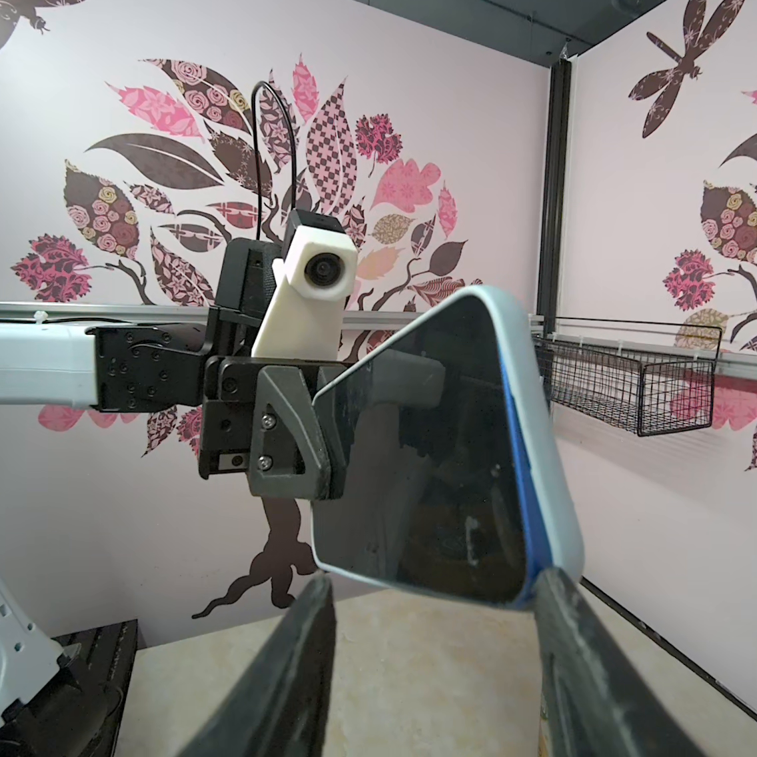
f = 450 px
In the gripper's forward direction, the gap from the tips to the phone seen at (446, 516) measures 1.0 in.
